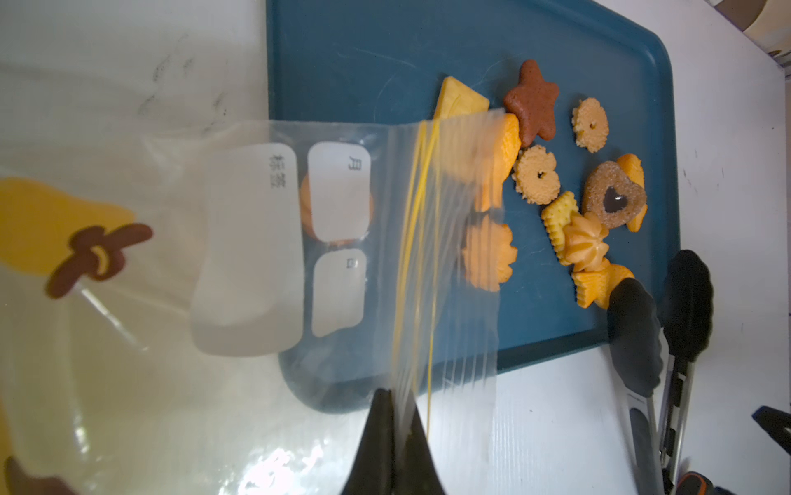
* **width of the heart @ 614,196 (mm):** 48
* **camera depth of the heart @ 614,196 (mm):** 219
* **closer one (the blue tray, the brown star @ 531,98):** blue tray
